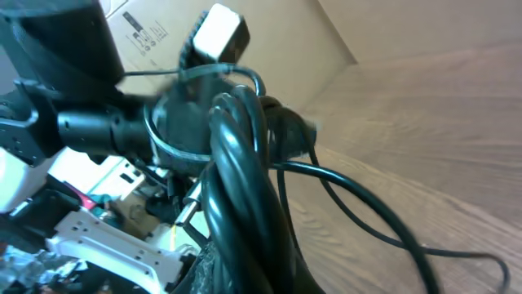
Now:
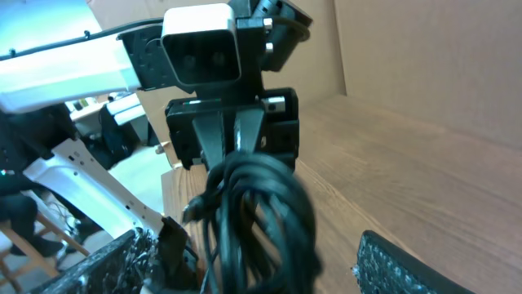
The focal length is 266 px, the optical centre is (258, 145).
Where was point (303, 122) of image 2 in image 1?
[318, 109]
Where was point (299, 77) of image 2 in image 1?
[300, 67]
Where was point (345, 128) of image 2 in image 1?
[362, 96]
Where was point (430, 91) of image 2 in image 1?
[436, 17]
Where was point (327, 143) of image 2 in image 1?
[347, 119]
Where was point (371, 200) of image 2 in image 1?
[406, 162]
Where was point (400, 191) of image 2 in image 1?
[437, 140]
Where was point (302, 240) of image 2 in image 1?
moved
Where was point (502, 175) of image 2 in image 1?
out of view
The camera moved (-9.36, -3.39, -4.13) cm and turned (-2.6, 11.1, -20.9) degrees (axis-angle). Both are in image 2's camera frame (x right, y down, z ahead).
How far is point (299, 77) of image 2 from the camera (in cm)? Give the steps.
Same point in image 1: (300, 67)
Lens distortion: small
Without the rotation = (300, 67) rotated by (2.6, -11.1, 20.9) degrees = (276, 67)
Disparity in x = 276 - 299 = -23 px
Pixels from centre = 276 - 258 = 18 px
Depth = (focal length · move right - pixels from centre · move ahead) / disparity = (266 · (-9.36) - 18 · (-4.13)) / (-23) = (-2489.76 - (-74.34)) / (-23) = -2415.42 / (-23) = 105.0 cm
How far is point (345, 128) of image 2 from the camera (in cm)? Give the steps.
Same point in image 1: (362, 96)
Lens distortion: small
Without the rotation = (362, 96) rotated by (2.6, -11.1, 20.9) degrees = (320, 116)
Disparity in x = 320 - 345 = -25 px
Pixels from centre = 320 - 258 = 62 px
Depth = (focal length · move right - pixels from centre · move ahead) / disparity = (266 · (-9.36) - 62 · (-4.13)) / (-25) = (-2489.76 - (-256.06)) / (-25) = -2233.7 / (-25) = 89.3 cm
